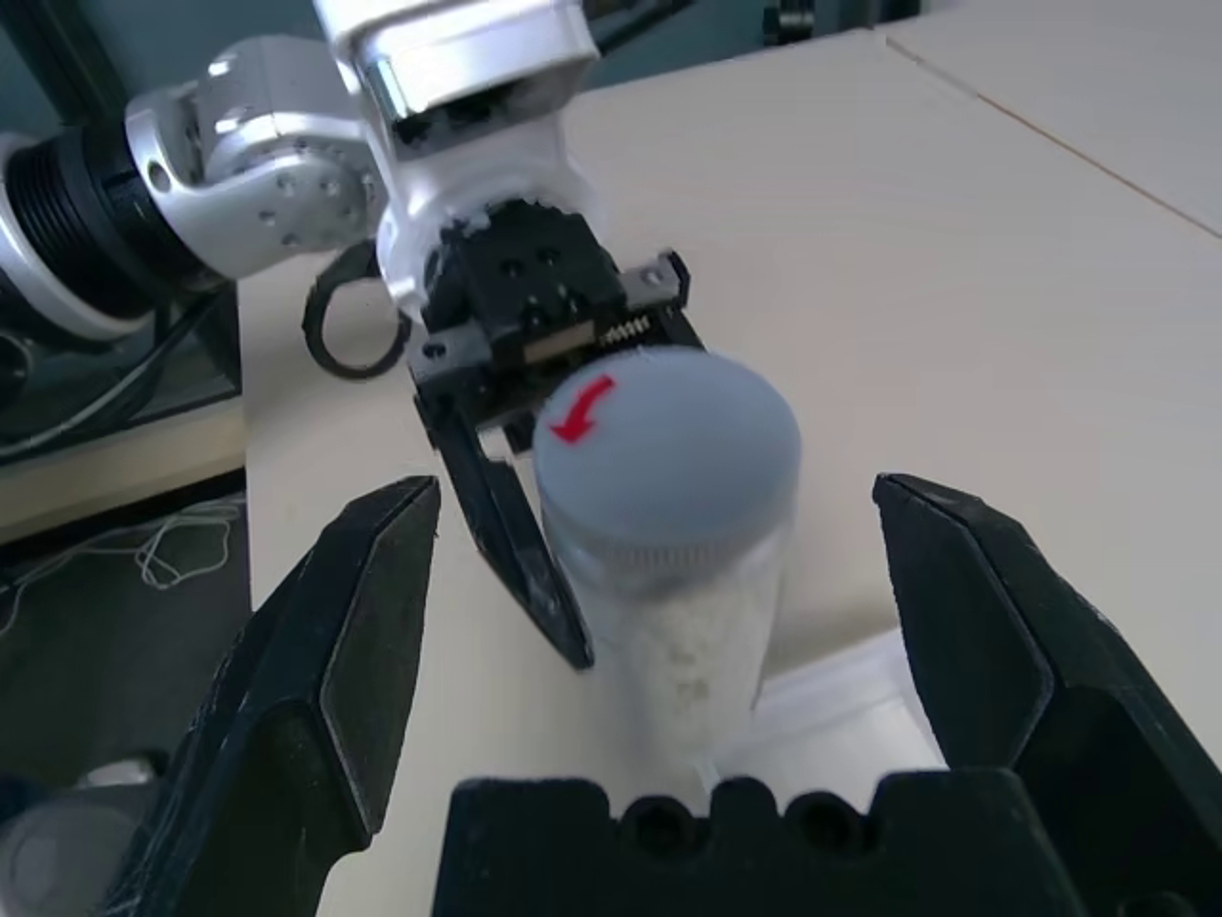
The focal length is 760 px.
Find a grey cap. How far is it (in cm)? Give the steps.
Pixel: (669, 447)
Endpoints: (535, 459), (799, 459)
Apparent size = 799 - 535 = 264 px
Actual size ~ 5.2 cm
Depth = focal length * actual size / apparent size = 760 * 5.2 / 264 = 15.0 cm
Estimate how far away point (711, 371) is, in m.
0.159
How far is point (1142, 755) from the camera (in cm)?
6.9
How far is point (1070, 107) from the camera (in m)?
0.594
